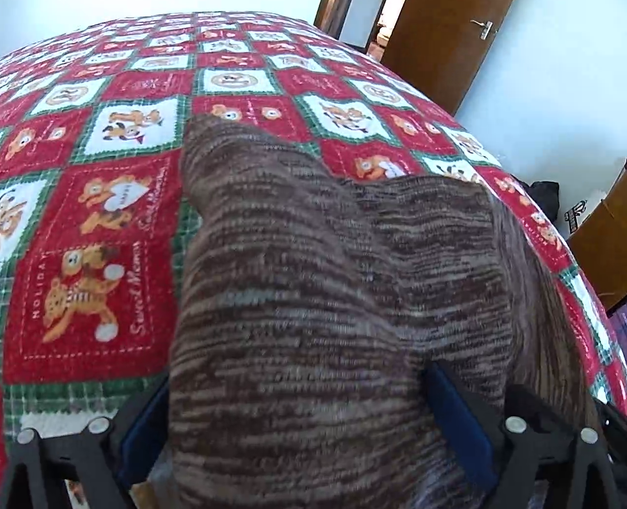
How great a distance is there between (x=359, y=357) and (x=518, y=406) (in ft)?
0.287

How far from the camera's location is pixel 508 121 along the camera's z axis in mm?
1481

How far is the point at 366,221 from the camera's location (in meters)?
0.117

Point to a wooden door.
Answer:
(453, 19)

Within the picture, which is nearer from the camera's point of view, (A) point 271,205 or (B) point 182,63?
(A) point 271,205

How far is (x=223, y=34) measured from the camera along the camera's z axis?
1.455 ft

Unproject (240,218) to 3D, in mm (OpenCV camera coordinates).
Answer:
(-21, -10, 83)

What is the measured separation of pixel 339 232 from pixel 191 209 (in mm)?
95

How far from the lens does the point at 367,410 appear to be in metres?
0.069

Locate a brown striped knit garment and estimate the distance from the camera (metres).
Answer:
(330,289), 0.080 metres

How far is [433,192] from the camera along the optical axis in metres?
0.139

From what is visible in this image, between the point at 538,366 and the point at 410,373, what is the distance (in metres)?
0.083

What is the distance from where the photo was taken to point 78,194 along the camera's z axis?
0.142 m

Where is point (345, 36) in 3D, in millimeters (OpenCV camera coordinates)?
(425, -2886, 3163)

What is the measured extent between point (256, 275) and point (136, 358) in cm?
7.1

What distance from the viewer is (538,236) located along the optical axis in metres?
0.233

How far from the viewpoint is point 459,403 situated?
0.074 metres

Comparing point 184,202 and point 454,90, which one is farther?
point 454,90

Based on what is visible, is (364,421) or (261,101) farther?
(261,101)
